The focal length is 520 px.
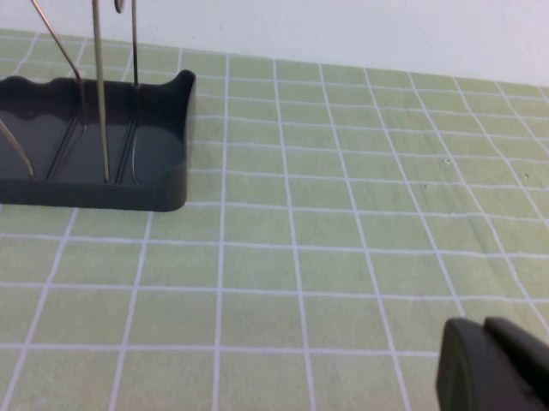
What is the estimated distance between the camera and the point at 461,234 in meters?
0.38

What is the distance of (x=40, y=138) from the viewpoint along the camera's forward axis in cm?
39.3

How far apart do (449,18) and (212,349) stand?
1.377 ft

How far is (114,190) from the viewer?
33.3cm

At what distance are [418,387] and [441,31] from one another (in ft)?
1.27

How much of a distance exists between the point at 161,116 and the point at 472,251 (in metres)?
0.26

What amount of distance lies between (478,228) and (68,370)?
0.29m

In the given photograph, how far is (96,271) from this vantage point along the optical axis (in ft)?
1.00

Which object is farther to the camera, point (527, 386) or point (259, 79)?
point (259, 79)

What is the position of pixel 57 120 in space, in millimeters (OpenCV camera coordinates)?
(-169, -76, 411)

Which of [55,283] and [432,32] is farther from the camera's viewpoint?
[432,32]

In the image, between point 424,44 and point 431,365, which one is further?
point 424,44

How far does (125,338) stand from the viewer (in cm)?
27.5

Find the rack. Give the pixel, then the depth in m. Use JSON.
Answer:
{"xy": [95, 163], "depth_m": 0.380}

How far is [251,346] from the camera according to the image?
282mm

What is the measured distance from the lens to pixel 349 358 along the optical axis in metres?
0.29

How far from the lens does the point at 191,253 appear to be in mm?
325

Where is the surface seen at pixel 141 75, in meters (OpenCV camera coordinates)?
(-0.120, -0.130, 0.482)
